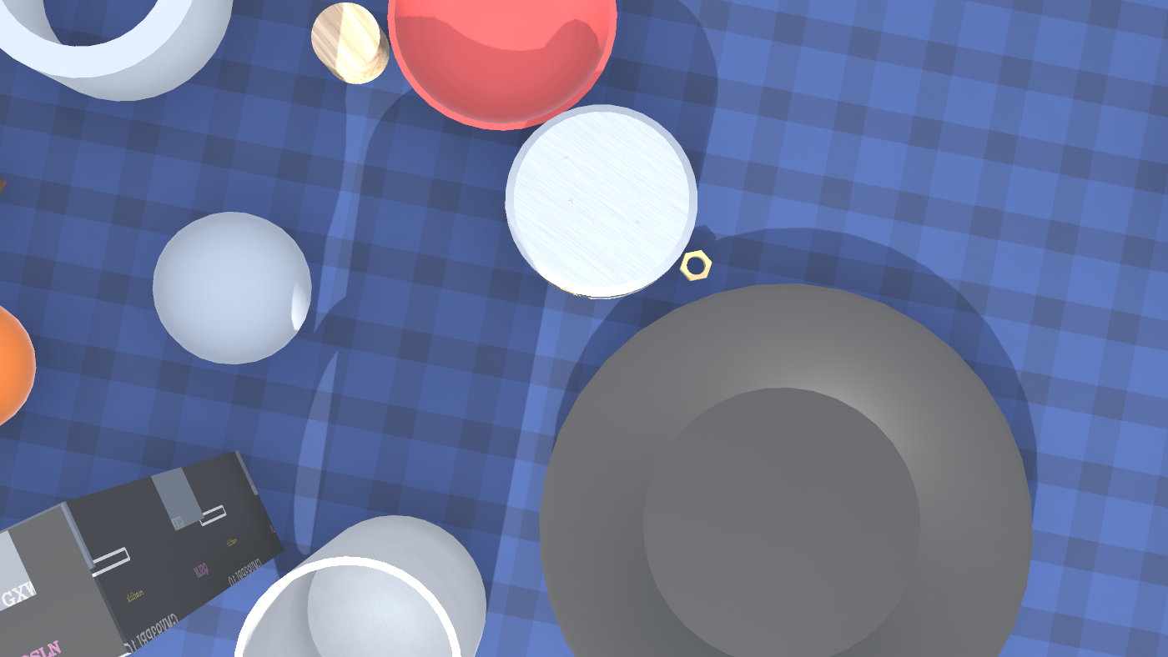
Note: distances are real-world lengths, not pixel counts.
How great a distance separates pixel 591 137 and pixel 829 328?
0.14 m

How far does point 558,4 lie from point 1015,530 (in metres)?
0.32

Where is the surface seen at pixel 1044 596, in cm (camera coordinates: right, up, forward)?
(21.4, -12.4, 55.2)

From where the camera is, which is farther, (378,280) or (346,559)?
(378,280)

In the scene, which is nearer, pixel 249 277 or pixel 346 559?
pixel 346 559

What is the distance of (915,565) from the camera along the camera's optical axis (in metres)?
0.55

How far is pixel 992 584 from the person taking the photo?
54.0 cm

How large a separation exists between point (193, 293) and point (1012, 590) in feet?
1.25

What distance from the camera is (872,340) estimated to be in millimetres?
542

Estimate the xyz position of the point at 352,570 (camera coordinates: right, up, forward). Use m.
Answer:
(-0.107, -0.112, 0.549)

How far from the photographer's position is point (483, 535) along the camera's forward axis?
55.3 cm

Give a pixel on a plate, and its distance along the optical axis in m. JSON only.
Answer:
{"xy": [785, 489], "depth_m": 0.549}

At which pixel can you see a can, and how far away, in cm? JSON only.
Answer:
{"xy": [601, 201], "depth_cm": 52.0}

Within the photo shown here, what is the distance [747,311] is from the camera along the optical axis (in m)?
0.54

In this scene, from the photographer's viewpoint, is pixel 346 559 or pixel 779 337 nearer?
pixel 346 559

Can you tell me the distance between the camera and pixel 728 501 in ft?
1.80

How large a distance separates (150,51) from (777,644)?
0.38 meters

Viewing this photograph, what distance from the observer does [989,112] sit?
0.56 metres

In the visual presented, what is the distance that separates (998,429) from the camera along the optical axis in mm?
539
